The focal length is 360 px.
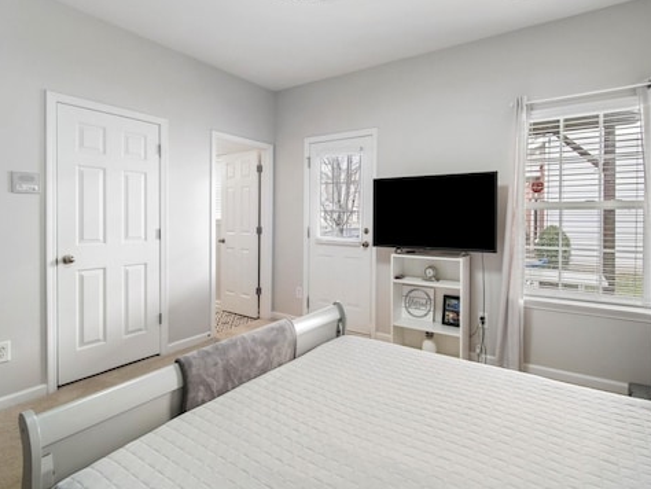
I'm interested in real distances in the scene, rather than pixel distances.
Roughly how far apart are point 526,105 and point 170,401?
300 centimetres

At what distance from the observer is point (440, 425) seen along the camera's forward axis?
51.7 inches

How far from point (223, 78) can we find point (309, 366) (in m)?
3.19

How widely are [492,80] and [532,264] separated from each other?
61.4 inches

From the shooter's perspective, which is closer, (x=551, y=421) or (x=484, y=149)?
(x=551, y=421)

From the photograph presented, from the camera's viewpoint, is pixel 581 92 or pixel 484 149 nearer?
pixel 581 92

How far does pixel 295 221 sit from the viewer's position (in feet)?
14.0

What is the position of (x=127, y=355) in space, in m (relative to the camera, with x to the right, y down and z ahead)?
(-1.62, 0.90, 3.27)

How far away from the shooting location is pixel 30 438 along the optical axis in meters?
1.13

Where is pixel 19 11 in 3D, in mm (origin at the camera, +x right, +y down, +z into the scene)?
(-2014, -1558, 2484)

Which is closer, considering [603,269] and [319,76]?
[603,269]

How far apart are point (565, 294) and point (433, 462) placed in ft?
7.14

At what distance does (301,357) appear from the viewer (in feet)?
6.42

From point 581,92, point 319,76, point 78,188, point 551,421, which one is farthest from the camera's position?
point 319,76

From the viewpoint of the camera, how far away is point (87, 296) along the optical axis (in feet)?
9.77

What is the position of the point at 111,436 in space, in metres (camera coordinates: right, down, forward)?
(-0.70, 0.63, 1.34)

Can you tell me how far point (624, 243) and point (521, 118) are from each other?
1.17 metres

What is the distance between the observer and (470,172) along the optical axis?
297 centimetres

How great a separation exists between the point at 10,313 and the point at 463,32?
152 inches

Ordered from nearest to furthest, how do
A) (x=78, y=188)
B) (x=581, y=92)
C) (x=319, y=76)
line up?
(x=581, y=92), (x=78, y=188), (x=319, y=76)

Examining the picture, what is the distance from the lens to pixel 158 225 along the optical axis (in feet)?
11.1

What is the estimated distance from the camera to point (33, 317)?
2.74 meters

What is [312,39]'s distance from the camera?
2978 mm
